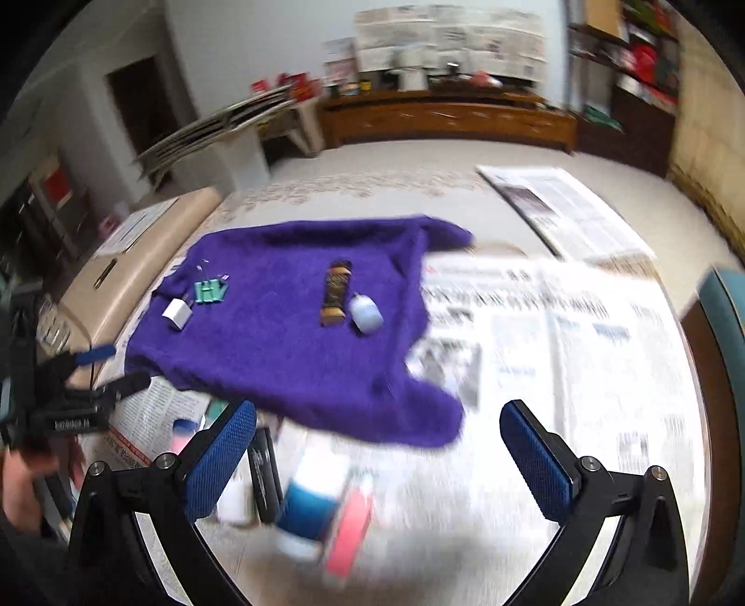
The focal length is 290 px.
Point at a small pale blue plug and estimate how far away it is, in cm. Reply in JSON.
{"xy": [367, 315], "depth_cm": 24.4}
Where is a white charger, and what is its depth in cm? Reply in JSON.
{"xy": [176, 315], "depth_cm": 28.3}
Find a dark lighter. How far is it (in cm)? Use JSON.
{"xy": [336, 294], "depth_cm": 27.2}
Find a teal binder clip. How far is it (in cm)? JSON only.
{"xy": [211, 292], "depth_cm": 31.6}
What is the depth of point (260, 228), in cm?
35.3
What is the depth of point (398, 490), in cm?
17.0
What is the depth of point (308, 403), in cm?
19.2
